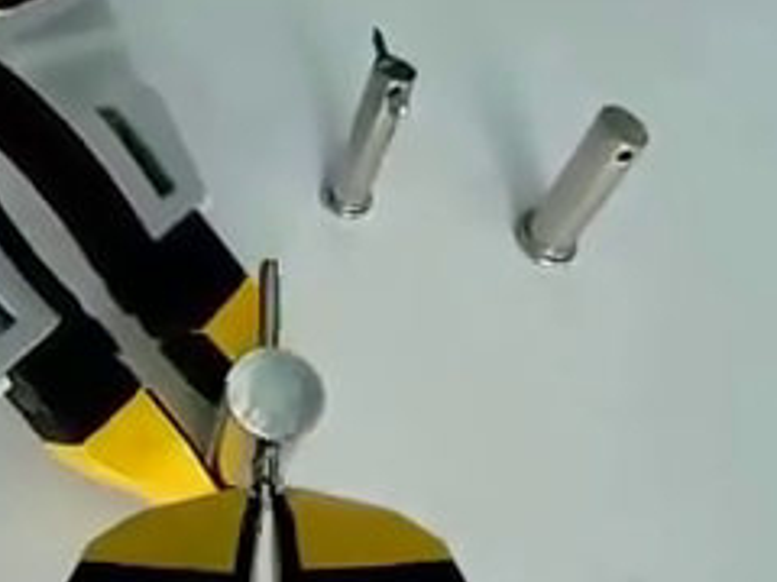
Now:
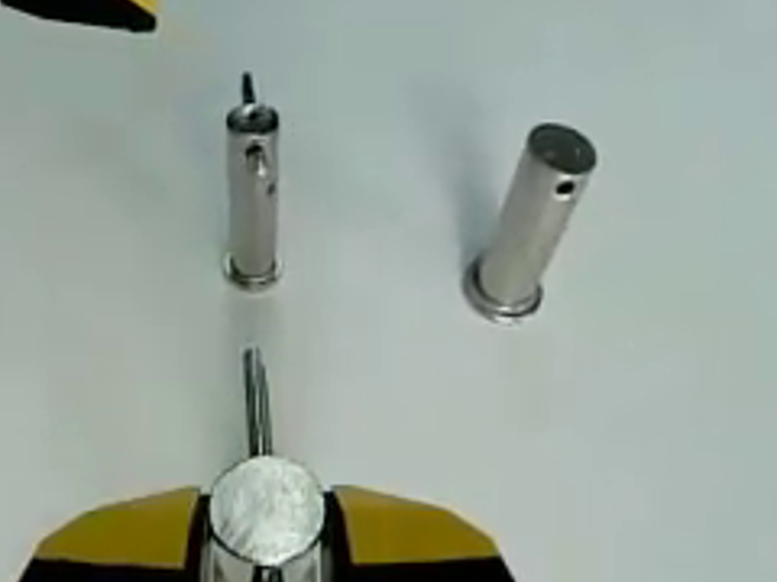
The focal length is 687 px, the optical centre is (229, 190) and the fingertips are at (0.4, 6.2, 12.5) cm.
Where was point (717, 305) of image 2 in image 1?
[709, 281]
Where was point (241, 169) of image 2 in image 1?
[371, 110]
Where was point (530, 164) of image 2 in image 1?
[598, 135]
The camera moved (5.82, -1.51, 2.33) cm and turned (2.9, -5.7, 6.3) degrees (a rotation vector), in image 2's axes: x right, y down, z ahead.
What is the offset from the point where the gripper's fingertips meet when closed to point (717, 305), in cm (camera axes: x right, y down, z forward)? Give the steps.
In image 1: (709, 281)
Lens distortion: too large to triangulate
Estimated depth ≈ 19.7 cm
Right of the camera ≈ 17.3 cm
Down from the camera ≈ 4.1 cm
From the fingertips = (right, down, depth) - fingertips = (17.3, 4.1, 19.7) - (0.4, 6.2, 12.5) = (16.9, -2.1, 7.2) cm
Would closing now pinch that exact spot? no
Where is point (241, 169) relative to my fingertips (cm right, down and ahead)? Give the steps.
In image 1: (371, 110)
Lens distortion: small
Without the rotation = (371, 110) rotated by (-2.9, 5.7, -6.3) degrees = (435, 124)
Shift in x = 435 - 241 = 194 px
Pixels from centre = 435 - 229 = 206 px
Depth = (focal length × move right - pixels from centre × move ahead) / shift = (687 × 5.82 - 206 × 2.33) / 194 = (3998.34 - 479.98) / 194 = 3518.36 / 194 = 18.1 cm
Right of the camera = (x - centre x) × depth / focal length = (241 - 229) × 18.1 / 687 = 0.3 cm
Down from the camera = (y - centre y) × depth / focal length = (169 - 190) × 18.1 / 687 = -0.6 cm
From the fingertips = (right, down, depth) - fingertips = (0.3, -0.6, 18.1) - (0.4, 6.2, 12.5) = (-0.1, -6.8, 5.6) cm
Would closing now pinch that exact spot? no
